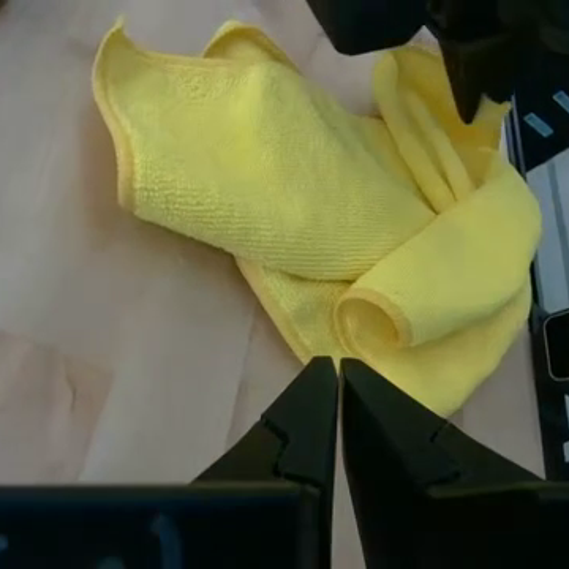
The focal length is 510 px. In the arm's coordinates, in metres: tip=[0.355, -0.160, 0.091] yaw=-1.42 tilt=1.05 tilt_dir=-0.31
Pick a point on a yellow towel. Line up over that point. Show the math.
Yellow towel: pixel (369, 211)
Going straight down, the gripper lands at: (170, 451)
Offset right in the picture ≈ 0.067 m
Offset up in the picture ≈ 0.110 m
Picture right, in the arm's axes = (cos(yaw), sin(yaw)) = (cos(-1.42), sin(-1.42)) = (0.150, -0.989)
Picture up, in the arm's axes = (-sin(yaw), cos(yaw)) = (0.989, 0.150)
Move = offset right × picture right + offset up × picture up = 0.067 × (0.150, -0.989) + 0.110 × (0.989, 0.150) = (0.119, -0.050) m
New position = tip + move = (0.355, -0.160) + (0.119, -0.050) = (0.474, -0.210) m
Length of the move = √(0.119² + (-0.050)²) = 0.129 m
Lined up before the move (within 0.02 m)? 0.129 ≥ 0.02, so no
